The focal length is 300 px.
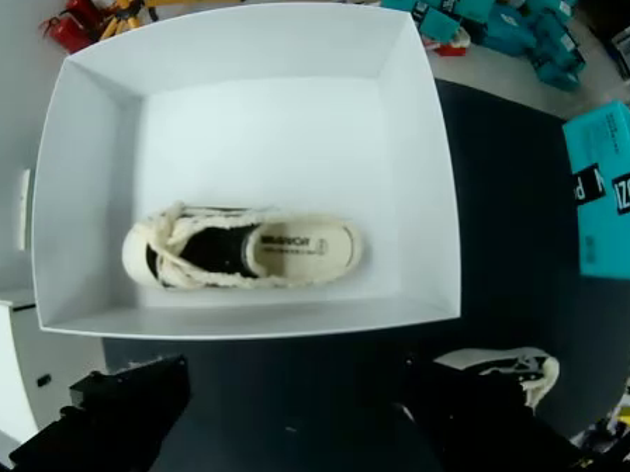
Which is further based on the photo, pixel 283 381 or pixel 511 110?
pixel 511 110

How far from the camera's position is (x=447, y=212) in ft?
0.74

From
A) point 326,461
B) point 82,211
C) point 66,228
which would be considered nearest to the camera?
point 66,228

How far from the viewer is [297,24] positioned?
0.814 ft

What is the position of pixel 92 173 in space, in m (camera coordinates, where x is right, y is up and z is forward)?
(-0.266, 0.082, 0.280)

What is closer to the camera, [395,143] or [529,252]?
[395,143]

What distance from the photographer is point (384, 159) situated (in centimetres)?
35.7

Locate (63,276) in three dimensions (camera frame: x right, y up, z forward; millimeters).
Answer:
(-258, -36, 224)

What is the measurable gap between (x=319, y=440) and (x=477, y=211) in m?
0.38

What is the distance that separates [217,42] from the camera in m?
0.26

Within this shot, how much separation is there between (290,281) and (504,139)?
15.43 inches

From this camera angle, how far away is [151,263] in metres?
0.28

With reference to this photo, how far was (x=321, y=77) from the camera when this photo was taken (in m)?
0.36

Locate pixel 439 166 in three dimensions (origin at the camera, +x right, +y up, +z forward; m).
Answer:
(0.106, 0.060, 0.233)

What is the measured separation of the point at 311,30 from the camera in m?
0.26

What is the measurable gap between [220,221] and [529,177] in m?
0.46

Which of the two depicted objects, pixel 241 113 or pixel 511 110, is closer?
pixel 241 113

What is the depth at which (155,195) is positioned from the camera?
331 millimetres

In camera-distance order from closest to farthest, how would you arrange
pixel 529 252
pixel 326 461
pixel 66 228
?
pixel 66 228 → pixel 326 461 → pixel 529 252

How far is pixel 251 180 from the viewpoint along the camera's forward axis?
34.1 cm

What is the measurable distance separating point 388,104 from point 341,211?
14.9 cm

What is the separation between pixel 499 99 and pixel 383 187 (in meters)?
0.29

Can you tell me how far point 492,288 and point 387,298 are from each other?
0.578 feet
